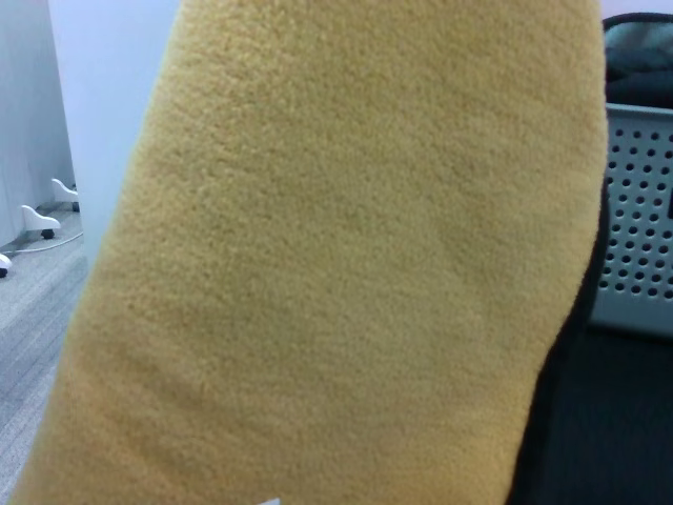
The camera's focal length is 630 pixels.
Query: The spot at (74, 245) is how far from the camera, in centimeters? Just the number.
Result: 201.9
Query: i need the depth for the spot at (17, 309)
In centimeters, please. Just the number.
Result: 163.7
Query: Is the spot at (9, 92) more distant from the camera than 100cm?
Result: yes
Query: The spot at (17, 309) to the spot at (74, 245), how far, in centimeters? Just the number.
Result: 41.8
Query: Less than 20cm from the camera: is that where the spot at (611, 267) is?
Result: no
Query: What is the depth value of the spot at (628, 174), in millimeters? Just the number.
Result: 401
